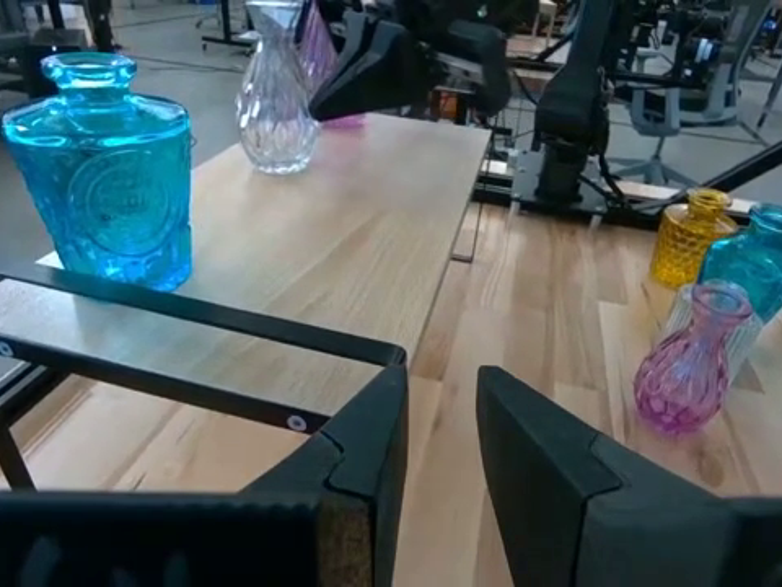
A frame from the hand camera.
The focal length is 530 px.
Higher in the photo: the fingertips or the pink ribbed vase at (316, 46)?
In the photo, the pink ribbed vase at (316, 46) appears higher than the fingertips.
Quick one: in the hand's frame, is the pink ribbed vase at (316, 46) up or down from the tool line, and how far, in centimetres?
Shift 10.3 cm up.
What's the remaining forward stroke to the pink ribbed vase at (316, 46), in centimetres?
About 39.1 cm, forward only.
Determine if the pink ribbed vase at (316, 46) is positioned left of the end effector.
Yes
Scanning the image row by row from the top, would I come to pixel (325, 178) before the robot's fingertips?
Yes.
